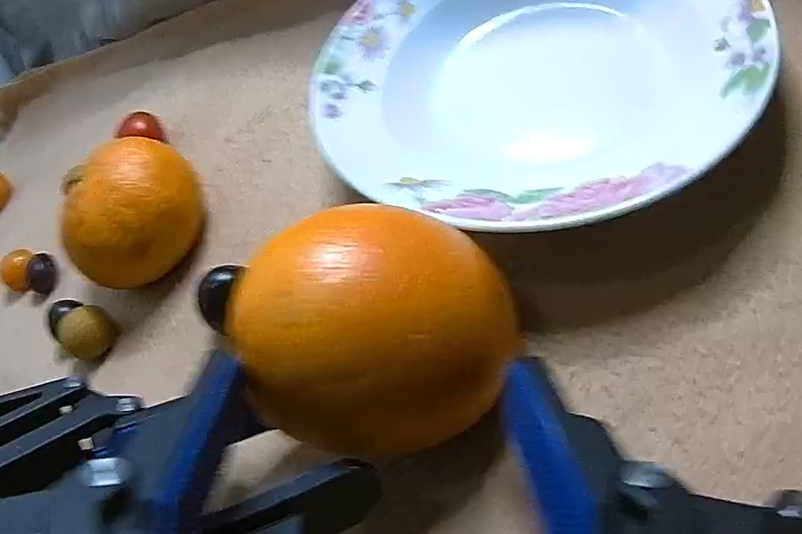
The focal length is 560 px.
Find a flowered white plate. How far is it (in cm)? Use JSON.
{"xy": [552, 68], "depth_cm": 20.6}
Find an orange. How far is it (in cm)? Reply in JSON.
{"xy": [372, 332], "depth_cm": 11.0}
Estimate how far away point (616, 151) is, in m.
0.170
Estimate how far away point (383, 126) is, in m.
0.211
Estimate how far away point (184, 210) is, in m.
0.230
